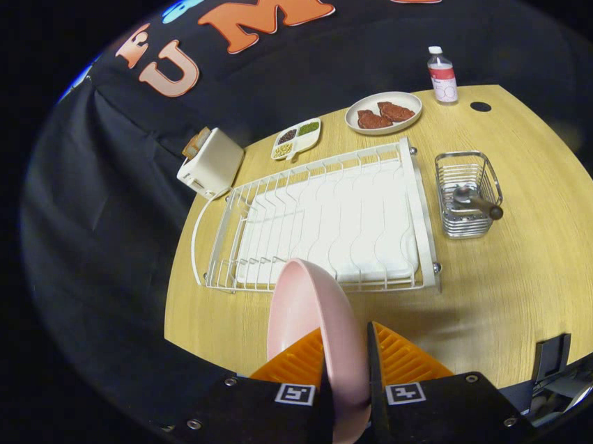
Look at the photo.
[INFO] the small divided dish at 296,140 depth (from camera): 57.4 centimetres.
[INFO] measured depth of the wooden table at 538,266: 15.3 centimetres.
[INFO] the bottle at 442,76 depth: 31.1 centimetres.
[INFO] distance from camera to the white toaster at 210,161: 58.1 centimetres.
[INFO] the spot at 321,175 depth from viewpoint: 44.0 centimetres.
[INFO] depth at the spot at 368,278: 28.8 centimetres.
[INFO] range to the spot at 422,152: 35.3 centimetres.
